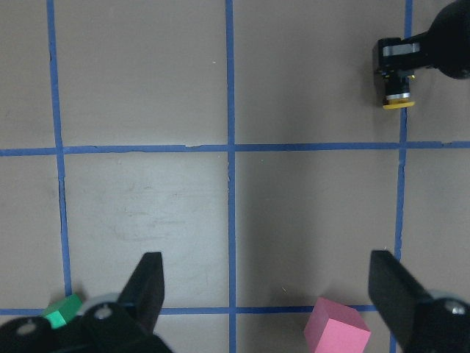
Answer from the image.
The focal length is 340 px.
Prompt: Would the centre of the photo get closer to the pink cube near (336, 329) if the pink cube near (336, 329) were nudged slightly leftward?
(A) no
(B) yes
Response: B

Prompt: Which direction, left or right, should a viewer glance to move from the green cube near (59, 312) over to the pink cube near (336, 329) in this picture?
(A) right
(B) left
Response: A

Prompt: Could the gripper sweep through the whole right half of the photo and hit the green cube near (59, 312)?
(A) no
(B) yes
Response: A

